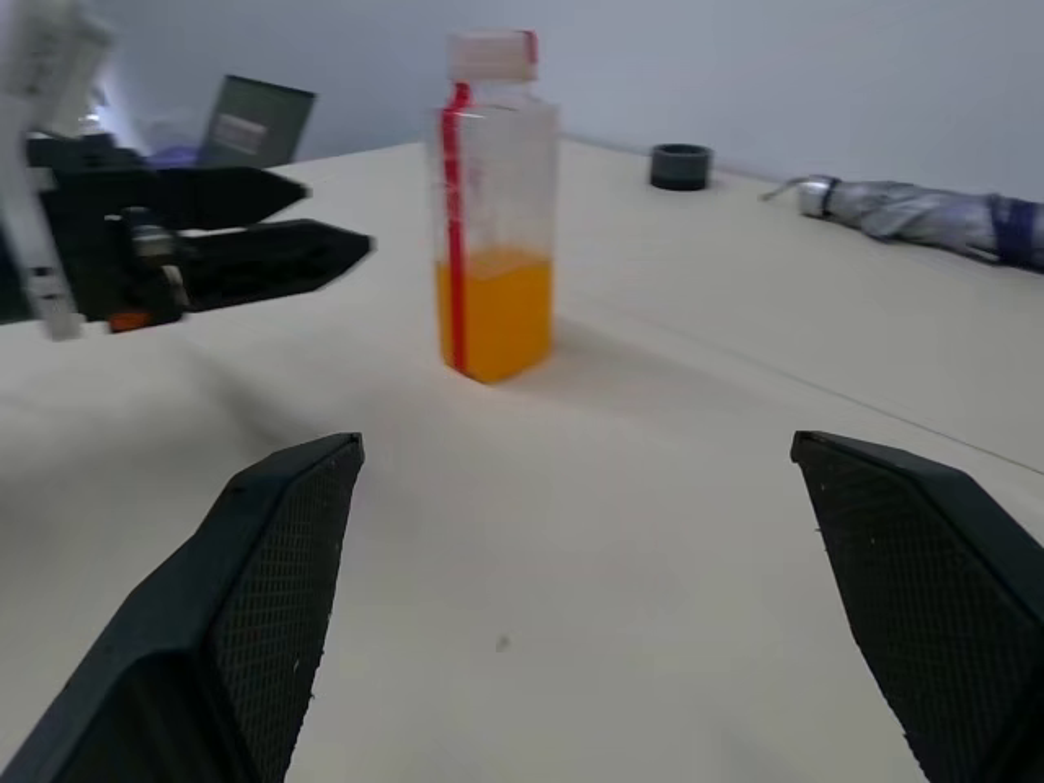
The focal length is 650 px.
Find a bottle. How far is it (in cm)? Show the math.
Position in the image: (493, 214)
Edges: (497, 33), (497, 382)
Apparent span = 382 − 33 = 349 px
True span ≈ 16.7 cm
Distance from the camera = focal length × true span / apparent span = 650 × 16.7 / 349 = 31.1 cm
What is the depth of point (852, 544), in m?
0.087
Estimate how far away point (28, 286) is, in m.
0.222
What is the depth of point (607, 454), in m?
0.292
